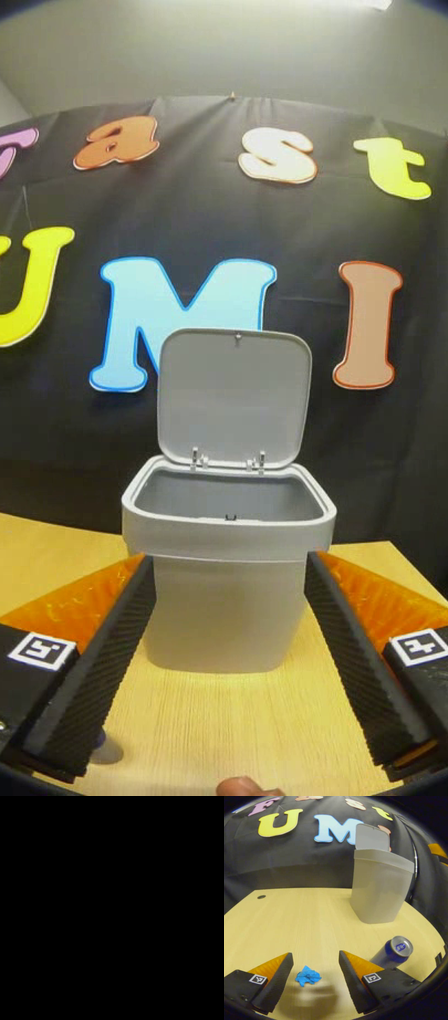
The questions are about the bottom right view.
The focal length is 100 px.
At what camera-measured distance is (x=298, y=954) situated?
218 mm

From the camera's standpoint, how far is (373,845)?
15.28 inches

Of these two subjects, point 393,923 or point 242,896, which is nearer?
point 393,923

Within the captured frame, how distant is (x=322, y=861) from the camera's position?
61.9 cm

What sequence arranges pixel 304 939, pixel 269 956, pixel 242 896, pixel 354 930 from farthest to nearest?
pixel 242 896 → pixel 354 930 → pixel 304 939 → pixel 269 956

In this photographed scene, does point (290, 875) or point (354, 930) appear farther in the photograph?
point (290, 875)

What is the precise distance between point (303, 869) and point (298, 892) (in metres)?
0.194

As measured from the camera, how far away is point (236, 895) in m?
0.543

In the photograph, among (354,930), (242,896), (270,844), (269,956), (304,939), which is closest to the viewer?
(269,956)

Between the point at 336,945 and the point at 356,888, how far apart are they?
0.268 m

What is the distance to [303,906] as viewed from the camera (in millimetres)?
440

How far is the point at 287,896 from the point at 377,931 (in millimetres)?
502

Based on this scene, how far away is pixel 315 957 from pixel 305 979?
7.7 cm

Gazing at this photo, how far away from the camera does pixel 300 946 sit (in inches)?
9.55

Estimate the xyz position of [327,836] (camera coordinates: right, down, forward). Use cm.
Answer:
(-1.7, -56.1, 51.8)

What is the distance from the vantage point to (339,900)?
0.538 metres

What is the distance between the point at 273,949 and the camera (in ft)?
0.684

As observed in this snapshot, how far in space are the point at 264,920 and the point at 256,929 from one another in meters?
0.060

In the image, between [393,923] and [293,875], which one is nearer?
[393,923]

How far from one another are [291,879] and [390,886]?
629 mm

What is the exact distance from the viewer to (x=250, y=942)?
200 mm

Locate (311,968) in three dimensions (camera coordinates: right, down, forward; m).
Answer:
(-0.048, 0.161, 0.188)

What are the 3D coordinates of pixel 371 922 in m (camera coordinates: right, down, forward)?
(0.144, 0.061, 0.376)
